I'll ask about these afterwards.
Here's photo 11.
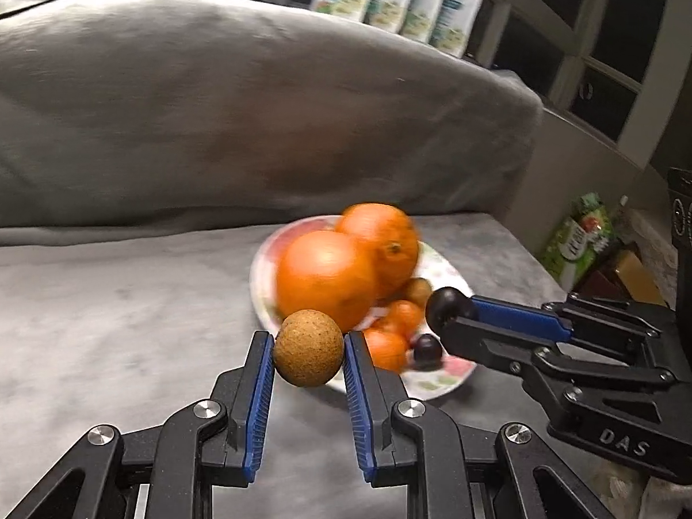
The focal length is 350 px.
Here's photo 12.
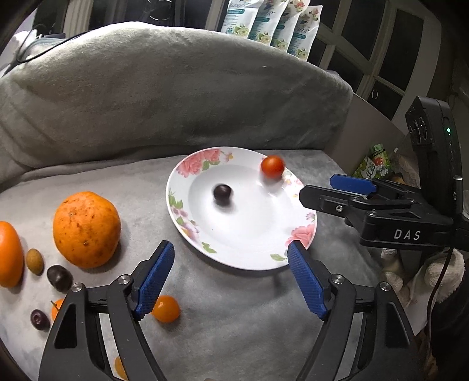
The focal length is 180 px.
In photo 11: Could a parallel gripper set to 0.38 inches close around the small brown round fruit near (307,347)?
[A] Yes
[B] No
B
